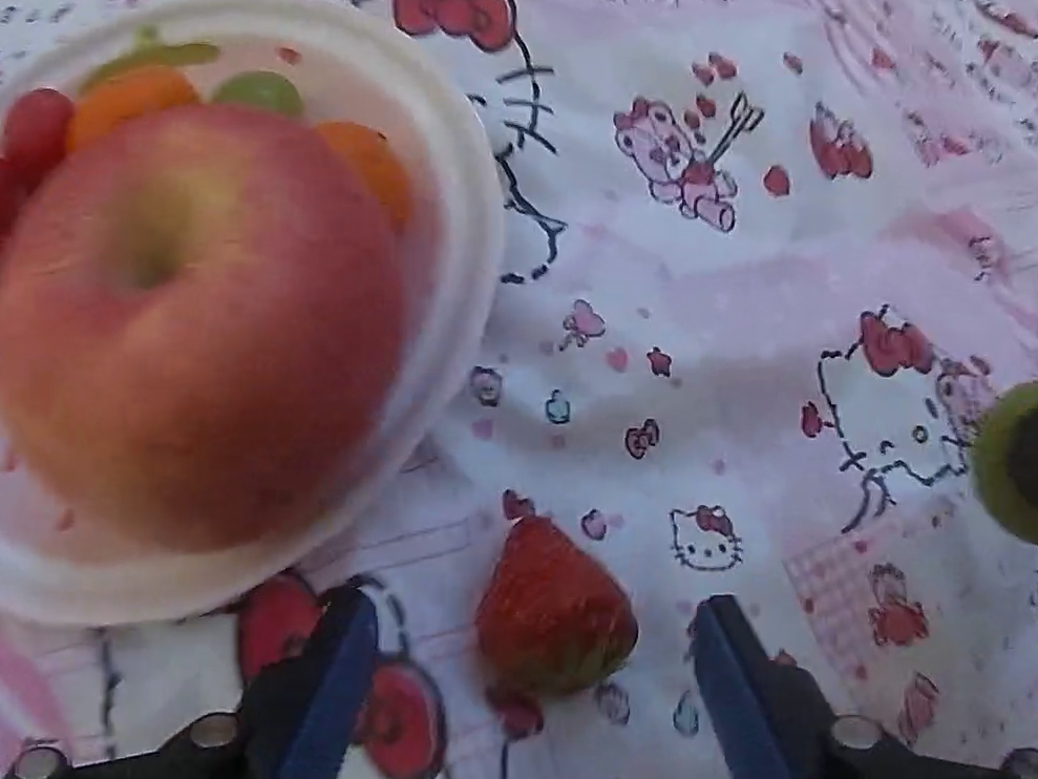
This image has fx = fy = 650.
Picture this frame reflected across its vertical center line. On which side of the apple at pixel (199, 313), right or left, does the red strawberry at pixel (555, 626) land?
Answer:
left
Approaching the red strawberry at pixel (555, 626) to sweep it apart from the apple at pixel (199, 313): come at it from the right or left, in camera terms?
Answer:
left
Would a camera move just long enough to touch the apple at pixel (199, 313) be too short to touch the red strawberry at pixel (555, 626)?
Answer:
yes
